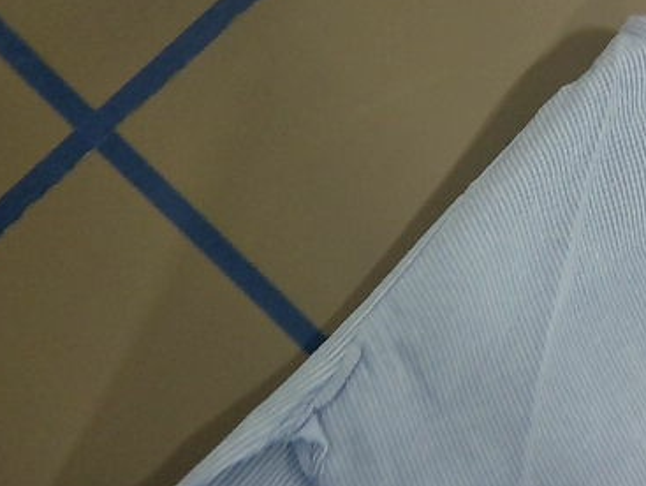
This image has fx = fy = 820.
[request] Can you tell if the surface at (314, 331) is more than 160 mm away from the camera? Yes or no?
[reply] yes
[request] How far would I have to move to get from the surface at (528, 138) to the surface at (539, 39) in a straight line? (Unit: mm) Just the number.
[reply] 45
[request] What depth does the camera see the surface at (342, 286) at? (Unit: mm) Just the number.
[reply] 331
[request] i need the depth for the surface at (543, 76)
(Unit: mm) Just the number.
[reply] 356
